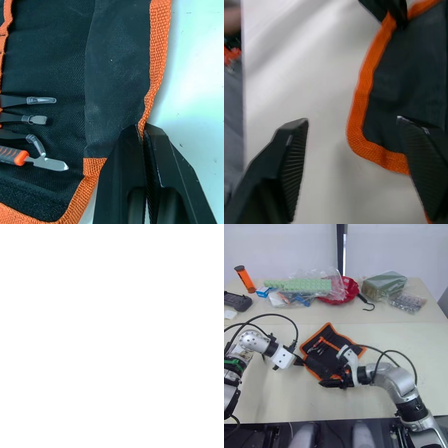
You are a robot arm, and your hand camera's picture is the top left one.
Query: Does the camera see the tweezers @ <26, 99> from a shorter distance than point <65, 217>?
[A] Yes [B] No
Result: B
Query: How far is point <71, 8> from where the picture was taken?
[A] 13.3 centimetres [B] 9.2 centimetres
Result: A
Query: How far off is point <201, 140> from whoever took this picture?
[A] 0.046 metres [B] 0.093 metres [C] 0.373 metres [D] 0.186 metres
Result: B
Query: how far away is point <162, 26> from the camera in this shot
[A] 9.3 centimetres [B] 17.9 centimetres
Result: A
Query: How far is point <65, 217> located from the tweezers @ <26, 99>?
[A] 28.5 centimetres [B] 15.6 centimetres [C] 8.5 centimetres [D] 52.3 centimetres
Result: C
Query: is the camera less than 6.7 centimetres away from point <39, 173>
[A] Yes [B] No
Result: B
